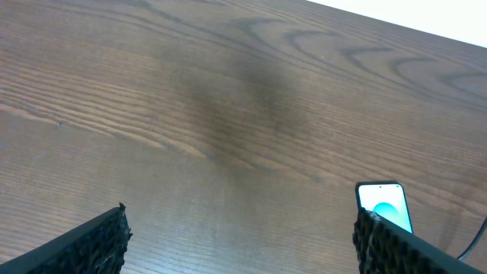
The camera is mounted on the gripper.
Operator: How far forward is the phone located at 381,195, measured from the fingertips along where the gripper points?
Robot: Looks like 0.223m.
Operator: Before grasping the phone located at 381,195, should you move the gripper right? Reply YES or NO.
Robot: YES.
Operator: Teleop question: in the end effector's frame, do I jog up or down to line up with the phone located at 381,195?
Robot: You'd move down.
